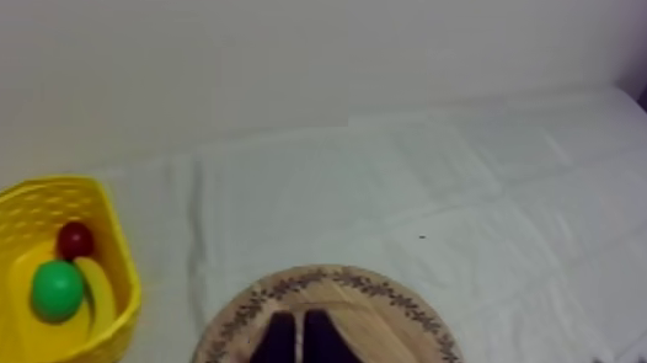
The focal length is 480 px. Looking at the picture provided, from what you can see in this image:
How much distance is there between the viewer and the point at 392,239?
0.69 meters

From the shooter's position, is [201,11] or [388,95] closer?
[201,11]

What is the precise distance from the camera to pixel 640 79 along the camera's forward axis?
114.7 centimetres

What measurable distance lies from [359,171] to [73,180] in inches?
17.50

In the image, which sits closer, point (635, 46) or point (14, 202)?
point (14, 202)

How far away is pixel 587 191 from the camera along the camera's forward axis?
0.78 meters

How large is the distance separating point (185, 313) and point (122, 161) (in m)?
0.27

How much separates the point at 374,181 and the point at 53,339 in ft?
1.74

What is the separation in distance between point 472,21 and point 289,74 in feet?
1.11

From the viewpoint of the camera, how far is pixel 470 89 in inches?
35.57

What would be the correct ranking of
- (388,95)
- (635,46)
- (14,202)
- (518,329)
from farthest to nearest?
1. (635,46)
2. (388,95)
3. (518,329)
4. (14,202)

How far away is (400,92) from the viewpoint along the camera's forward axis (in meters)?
0.85

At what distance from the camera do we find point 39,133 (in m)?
0.59

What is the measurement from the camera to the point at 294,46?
2.234 feet

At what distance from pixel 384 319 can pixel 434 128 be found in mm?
404

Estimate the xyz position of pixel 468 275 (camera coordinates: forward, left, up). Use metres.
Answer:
(0.643, -0.206, -0.130)

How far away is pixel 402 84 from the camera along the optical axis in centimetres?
83.7

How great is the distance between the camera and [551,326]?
0.59m

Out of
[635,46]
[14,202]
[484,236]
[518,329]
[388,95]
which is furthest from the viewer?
[635,46]

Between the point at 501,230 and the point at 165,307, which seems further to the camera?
the point at 501,230

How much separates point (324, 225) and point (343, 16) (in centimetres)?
31.0

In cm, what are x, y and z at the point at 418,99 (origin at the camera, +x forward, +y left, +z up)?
(87.7, -18.0, 15.5)

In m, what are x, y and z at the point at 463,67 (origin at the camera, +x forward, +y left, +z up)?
(0.857, -0.265, 0.217)
